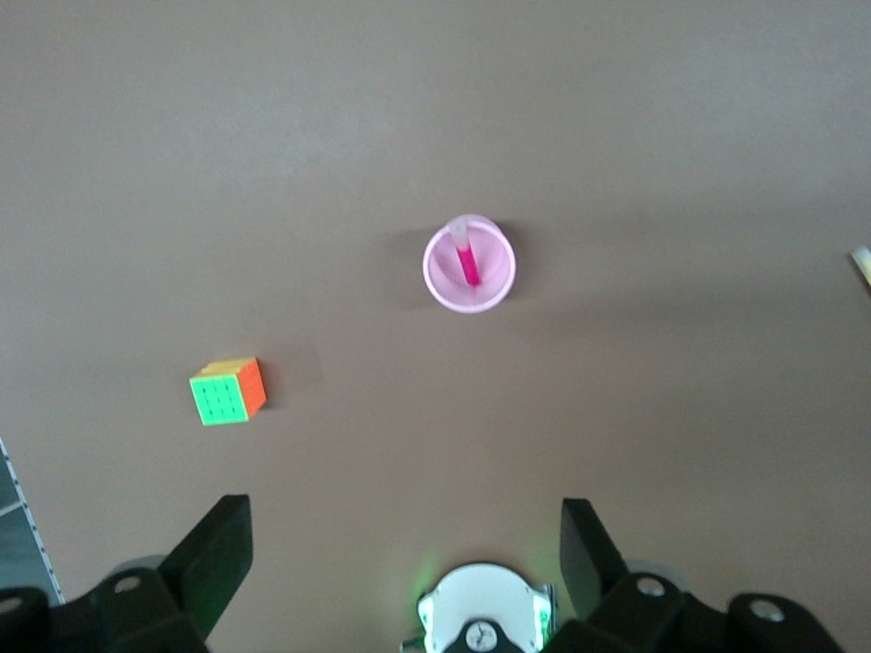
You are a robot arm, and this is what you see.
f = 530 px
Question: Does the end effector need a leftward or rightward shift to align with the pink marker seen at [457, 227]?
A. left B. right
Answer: B

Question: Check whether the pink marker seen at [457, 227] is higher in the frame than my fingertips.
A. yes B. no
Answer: A

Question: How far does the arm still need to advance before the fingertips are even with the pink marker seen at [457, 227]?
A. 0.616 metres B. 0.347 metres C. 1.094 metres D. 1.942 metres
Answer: B

